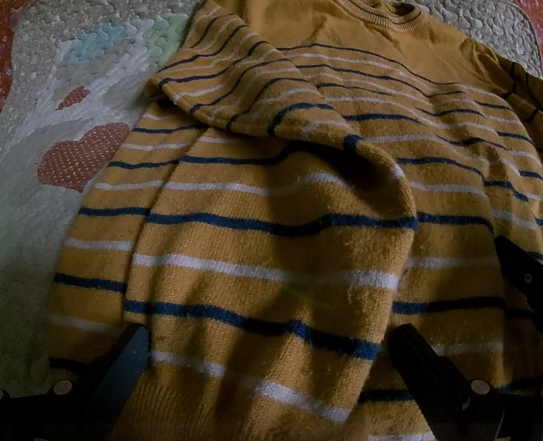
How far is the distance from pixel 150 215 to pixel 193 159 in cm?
4.1

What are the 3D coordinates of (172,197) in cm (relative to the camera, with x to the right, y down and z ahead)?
(-4.9, -1.2, 13.3)

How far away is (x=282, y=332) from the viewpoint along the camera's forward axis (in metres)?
0.086

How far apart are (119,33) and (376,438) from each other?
45.1 cm

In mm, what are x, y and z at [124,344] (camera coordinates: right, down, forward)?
(-51, 42, 81)

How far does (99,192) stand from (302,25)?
10.40 inches

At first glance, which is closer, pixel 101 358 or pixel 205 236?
pixel 101 358

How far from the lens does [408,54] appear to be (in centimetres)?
25.3

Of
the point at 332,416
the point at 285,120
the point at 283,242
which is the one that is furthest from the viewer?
the point at 285,120

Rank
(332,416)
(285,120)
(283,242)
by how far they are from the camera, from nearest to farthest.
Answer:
(332,416) → (283,242) → (285,120)

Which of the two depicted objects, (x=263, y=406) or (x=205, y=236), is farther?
(x=205, y=236)

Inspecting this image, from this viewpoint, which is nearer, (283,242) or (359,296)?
(359,296)

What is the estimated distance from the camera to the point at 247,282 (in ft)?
0.343

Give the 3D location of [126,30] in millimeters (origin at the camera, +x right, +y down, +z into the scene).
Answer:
(-188, -252, 269)

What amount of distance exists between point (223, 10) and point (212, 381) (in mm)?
343

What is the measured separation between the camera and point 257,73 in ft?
0.589

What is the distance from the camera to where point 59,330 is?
98mm

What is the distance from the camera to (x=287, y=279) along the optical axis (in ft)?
0.332

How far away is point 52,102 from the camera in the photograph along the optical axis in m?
0.249

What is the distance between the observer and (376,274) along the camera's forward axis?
8.1cm

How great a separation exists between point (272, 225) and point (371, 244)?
43 mm

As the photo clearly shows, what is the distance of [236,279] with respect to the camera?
0.106 meters
